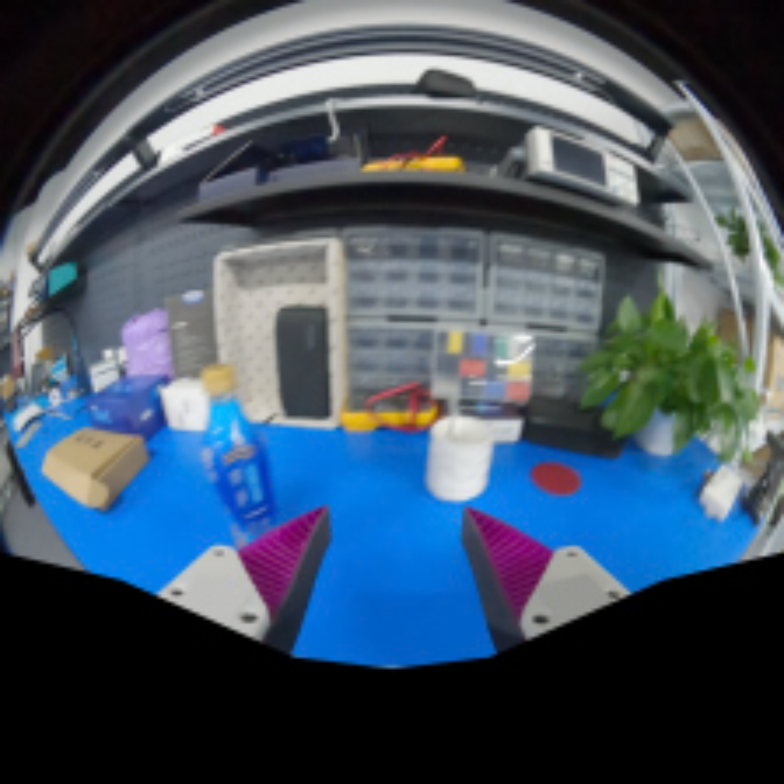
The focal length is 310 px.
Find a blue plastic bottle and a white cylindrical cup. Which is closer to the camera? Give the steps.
Blue plastic bottle: at (232, 453), depth ≈ 25.1 cm
White cylindrical cup: at (460, 446), depth ≈ 35.4 cm
Comparison: 25.1 < 35.4
Answer: blue plastic bottle
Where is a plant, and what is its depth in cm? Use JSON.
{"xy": [645, 362], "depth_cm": 39.6}
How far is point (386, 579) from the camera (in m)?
0.28
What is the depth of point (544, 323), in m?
0.57
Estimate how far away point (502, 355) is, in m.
0.55
